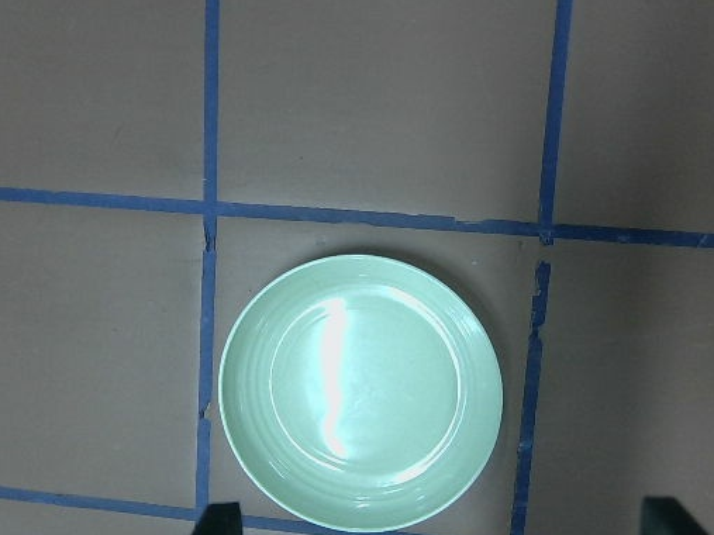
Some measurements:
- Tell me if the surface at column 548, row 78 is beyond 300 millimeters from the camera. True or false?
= true
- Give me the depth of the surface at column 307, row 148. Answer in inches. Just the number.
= 18.4
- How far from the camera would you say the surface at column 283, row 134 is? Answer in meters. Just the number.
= 0.469
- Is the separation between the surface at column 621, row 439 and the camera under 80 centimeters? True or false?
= true
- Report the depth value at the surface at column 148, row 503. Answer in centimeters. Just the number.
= 52.2
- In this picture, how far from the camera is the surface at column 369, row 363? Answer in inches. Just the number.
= 18.8
